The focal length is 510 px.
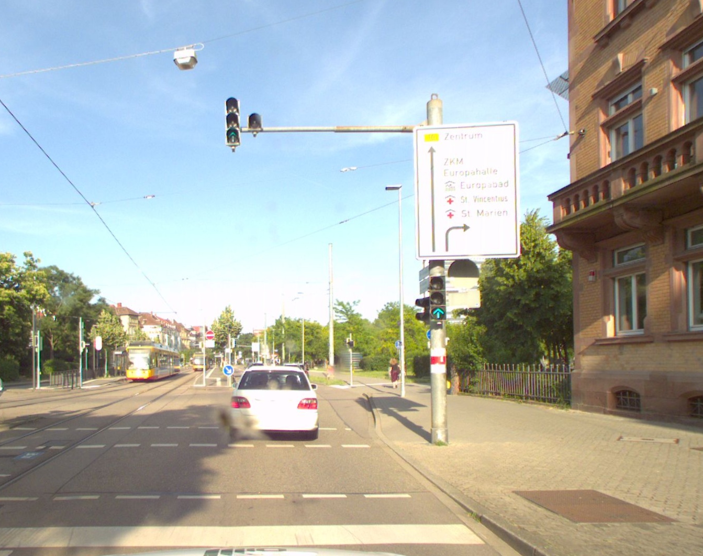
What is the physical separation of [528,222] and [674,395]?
534cm

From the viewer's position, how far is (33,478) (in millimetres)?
5636

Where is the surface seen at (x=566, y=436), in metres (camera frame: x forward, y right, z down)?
(10.14, 3.80, 2.93)

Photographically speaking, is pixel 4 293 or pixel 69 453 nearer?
pixel 69 453

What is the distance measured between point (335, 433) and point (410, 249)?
4.11 metres

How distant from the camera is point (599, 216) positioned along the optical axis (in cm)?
1372

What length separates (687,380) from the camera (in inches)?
469

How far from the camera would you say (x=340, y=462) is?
24.3 feet

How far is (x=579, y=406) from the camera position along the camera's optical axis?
1479 cm

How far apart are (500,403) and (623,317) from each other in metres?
4.34

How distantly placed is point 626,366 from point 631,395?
0.74 meters

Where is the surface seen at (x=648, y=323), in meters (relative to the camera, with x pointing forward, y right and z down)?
(13.09, 6.37, 1.13)

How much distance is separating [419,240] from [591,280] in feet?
22.6

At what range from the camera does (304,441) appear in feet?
31.3

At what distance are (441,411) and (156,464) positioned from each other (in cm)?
981

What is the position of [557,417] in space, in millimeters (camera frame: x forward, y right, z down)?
(13174, 4719, 3357)

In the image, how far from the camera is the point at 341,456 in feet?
26.6

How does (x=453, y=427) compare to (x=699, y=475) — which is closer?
(x=699, y=475)

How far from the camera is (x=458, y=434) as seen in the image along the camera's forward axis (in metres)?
10.7

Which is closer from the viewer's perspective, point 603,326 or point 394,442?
point 394,442

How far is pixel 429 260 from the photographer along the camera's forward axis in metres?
10.2

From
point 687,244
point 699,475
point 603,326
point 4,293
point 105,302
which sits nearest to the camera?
point 699,475

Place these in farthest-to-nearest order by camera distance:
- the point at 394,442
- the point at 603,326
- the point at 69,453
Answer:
the point at 603,326, the point at 394,442, the point at 69,453
